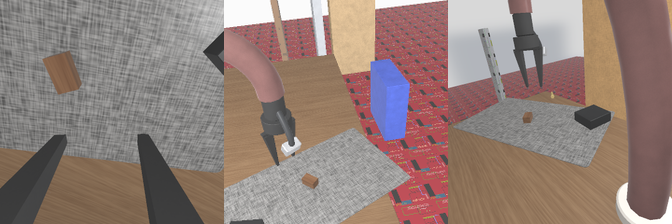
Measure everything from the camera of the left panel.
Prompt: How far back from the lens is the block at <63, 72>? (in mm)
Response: Approx. 186 mm

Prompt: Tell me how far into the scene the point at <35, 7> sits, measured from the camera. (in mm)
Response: Approx. 179 mm

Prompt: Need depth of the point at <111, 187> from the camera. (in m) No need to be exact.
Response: Approx. 0.30 m

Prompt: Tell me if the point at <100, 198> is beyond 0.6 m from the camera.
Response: No

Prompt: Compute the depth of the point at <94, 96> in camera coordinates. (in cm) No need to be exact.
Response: Approx. 22 cm

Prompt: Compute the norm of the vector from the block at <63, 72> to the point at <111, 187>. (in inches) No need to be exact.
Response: Approx. 9 in

